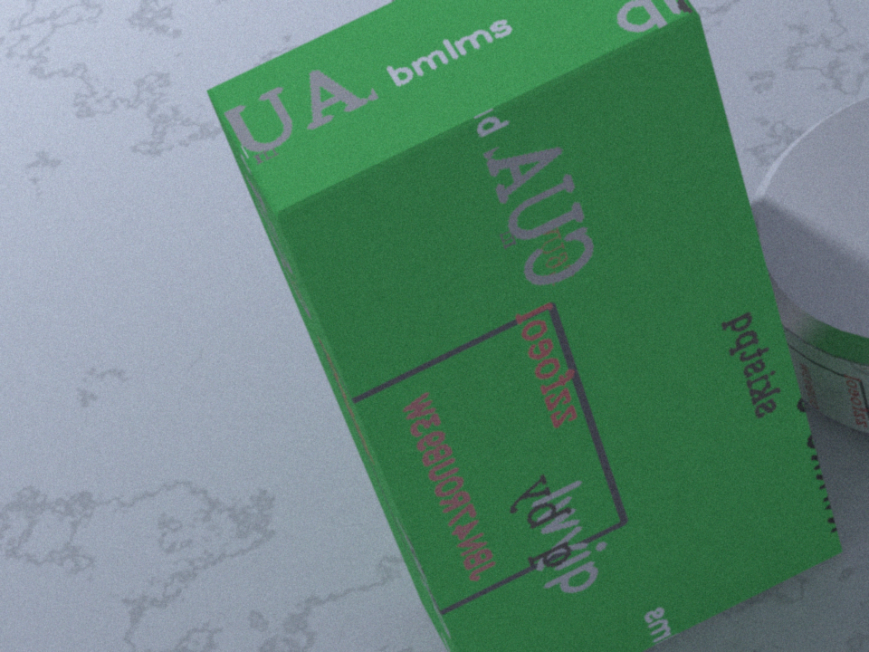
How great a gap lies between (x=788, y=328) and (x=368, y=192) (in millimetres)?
161

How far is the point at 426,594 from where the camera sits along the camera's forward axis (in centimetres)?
76.5

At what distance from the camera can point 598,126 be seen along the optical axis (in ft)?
2.195

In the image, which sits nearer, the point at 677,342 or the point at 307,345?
the point at 677,342

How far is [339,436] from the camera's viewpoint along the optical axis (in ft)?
2.760

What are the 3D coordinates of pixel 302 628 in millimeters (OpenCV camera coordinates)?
(-30, 68, 807)

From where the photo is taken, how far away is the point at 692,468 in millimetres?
745

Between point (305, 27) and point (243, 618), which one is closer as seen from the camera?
point (243, 618)

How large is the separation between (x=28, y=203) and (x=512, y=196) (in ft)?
0.896

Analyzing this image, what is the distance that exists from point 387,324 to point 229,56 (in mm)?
266

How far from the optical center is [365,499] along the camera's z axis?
827 mm

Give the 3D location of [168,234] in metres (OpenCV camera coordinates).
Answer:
(-0.067, -0.023, 0.898)

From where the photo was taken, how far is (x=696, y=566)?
2.516 feet

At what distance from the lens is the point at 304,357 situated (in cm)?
86.0

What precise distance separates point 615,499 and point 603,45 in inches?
4.73

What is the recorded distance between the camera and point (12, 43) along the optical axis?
0.960m

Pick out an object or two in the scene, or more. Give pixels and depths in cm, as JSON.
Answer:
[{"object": "box", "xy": [540, 312], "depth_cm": 69.6}]
